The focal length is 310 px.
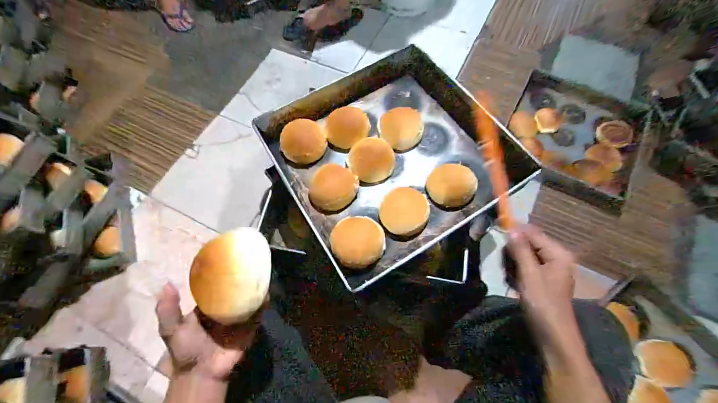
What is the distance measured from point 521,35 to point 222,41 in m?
1.43

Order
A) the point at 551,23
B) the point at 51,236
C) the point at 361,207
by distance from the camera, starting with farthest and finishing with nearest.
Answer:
the point at 551,23 → the point at 51,236 → the point at 361,207

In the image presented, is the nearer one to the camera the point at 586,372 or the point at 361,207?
the point at 586,372

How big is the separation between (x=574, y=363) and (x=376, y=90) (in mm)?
631

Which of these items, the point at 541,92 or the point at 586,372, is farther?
the point at 541,92

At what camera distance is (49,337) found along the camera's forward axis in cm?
84.6

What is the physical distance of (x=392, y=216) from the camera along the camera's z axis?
23.61 inches

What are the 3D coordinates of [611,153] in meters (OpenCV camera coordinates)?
(0.845, -0.161, 1.021)

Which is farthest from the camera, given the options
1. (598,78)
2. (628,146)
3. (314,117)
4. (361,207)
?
(598,78)

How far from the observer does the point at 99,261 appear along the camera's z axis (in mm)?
959

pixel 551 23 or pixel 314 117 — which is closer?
pixel 314 117

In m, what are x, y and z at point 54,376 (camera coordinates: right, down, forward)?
(-0.687, 0.394, 0.688)

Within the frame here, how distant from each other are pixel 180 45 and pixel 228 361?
5.624 ft

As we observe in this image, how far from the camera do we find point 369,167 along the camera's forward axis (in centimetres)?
62.5

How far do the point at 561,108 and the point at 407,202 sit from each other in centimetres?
101.2

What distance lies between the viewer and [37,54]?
109.5 centimetres

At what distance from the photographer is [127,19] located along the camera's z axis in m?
1.32

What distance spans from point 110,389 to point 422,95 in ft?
3.75

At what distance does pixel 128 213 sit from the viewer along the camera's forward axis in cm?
102.6

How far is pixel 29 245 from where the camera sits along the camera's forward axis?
77.0 cm

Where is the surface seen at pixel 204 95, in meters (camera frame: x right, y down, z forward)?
(-0.841, -0.580, 1.667)

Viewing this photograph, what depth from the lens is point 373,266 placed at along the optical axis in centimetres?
57.0

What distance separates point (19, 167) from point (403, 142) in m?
0.92
